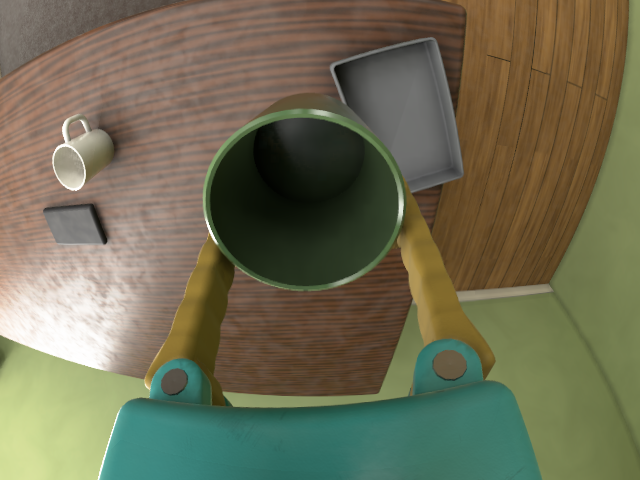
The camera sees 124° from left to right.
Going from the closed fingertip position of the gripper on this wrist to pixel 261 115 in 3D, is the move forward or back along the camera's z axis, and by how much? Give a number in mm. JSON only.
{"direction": "back", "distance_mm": 76}

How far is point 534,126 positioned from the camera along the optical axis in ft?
3.949

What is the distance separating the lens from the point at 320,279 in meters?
0.139

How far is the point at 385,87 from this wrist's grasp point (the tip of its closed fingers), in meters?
0.299

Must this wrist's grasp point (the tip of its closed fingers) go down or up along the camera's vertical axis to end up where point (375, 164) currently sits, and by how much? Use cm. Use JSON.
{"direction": "up", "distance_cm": 1.8}

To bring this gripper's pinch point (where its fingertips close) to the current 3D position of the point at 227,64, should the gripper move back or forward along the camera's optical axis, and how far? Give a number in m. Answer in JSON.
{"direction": "forward", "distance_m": 0.182}

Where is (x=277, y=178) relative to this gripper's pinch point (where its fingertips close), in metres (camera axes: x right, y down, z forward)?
(-0.025, -0.019, 0.017)

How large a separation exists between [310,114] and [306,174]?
99 mm

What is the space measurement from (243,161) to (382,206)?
0.081m

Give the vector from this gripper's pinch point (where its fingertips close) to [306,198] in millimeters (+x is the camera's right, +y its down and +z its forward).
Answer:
(-6, -7, 26)

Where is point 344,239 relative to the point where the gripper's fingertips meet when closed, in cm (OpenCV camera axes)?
(1.7, 2.2, -1.8)

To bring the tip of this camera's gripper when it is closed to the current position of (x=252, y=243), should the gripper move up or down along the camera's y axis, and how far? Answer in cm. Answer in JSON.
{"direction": "down", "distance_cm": 2.4}

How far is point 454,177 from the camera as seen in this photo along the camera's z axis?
424 millimetres

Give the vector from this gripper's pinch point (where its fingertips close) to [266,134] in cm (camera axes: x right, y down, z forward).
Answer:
(-3.0, -4.4, 0.0)

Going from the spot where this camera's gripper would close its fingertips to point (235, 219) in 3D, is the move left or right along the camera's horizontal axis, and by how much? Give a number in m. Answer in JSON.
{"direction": "left", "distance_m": 0.038}

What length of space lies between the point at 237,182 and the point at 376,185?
0.074 m

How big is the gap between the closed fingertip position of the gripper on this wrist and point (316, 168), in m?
0.028

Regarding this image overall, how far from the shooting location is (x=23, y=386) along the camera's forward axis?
1030 mm

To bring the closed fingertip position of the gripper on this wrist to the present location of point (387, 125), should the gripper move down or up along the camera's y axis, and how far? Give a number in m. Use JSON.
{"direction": "up", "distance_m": 0.150}

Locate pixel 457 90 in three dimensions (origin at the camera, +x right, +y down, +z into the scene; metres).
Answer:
(0.211, -0.230, 0.380)
